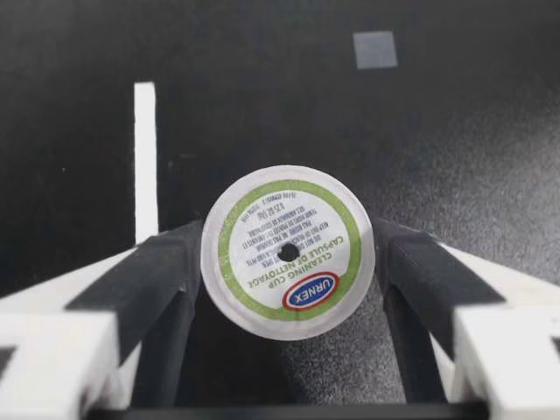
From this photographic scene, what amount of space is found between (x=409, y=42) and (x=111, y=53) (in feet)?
0.443

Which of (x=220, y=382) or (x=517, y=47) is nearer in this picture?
(x=220, y=382)

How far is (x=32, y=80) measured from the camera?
24.4 centimetres

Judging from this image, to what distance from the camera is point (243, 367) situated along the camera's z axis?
214 millimetres

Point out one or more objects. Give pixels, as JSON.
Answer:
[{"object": "coffee capsule", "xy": [288, 250]}]

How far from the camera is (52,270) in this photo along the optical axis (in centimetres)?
22.2

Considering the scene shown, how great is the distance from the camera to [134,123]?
9.45 inches

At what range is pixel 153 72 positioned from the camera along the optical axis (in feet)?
0.811

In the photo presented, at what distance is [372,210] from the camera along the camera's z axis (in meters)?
0.234

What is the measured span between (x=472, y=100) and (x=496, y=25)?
0.137ft

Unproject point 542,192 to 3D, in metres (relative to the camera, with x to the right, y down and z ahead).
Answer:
(0.105, -0.006, 0.239)

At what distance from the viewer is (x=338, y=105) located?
9.71 inches

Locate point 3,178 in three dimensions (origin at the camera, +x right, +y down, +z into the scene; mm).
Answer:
(-122, -12, 231)

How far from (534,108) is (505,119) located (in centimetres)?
1.5

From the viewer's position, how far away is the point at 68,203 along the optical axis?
0.230 m

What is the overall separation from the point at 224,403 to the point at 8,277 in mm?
99
